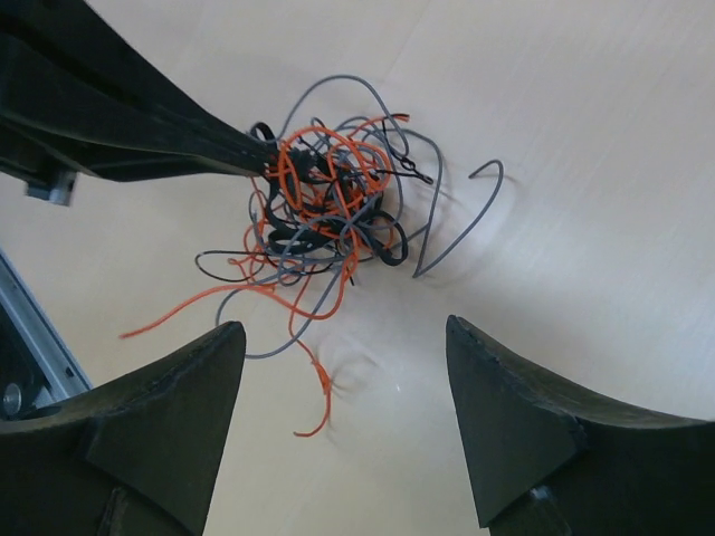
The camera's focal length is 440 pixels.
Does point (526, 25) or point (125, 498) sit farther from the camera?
point (526, 25)

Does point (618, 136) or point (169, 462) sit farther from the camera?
point (618, 136)

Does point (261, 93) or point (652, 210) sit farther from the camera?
point (261, 93)

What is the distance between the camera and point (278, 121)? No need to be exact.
approximately 0.32 m

